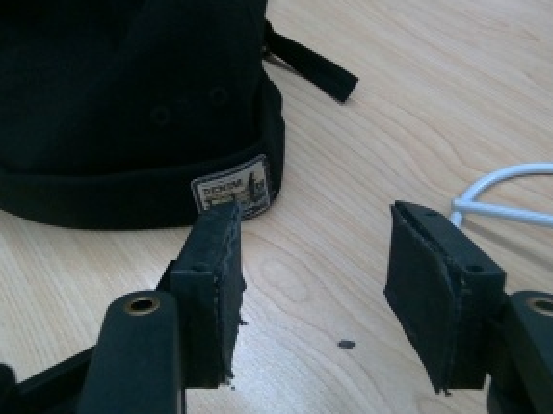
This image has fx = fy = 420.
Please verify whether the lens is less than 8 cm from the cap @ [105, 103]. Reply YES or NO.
NO.
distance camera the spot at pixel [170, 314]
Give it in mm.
Close to 66 mm.
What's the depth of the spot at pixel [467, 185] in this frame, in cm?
The camera is 20.9 cm from the spot at pixel [467, 185].
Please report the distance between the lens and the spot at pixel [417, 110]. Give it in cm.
It's 24.8 cm away.
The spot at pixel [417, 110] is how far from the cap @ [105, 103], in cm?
Around 17.3 cm, point to point.
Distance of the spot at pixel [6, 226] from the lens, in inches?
Approximately 7.4 in.
